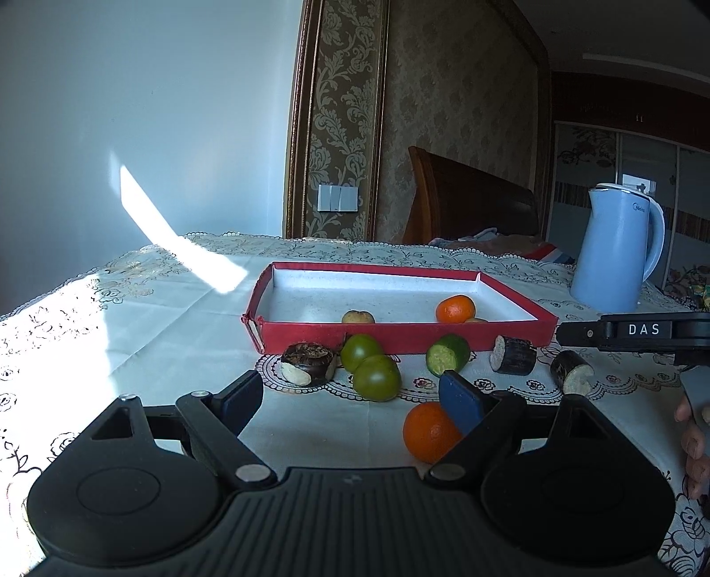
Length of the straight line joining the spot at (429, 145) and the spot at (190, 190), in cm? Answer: They're about 112.2cm apart.
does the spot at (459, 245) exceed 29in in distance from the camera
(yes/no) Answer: yes
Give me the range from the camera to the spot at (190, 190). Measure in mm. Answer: The camera is 840mm from the spot at (190, 190).
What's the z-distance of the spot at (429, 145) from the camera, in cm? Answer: That's 145.4cm.
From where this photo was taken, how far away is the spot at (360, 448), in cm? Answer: 18.0cm from the camera.
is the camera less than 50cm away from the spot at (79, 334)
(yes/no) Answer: yes
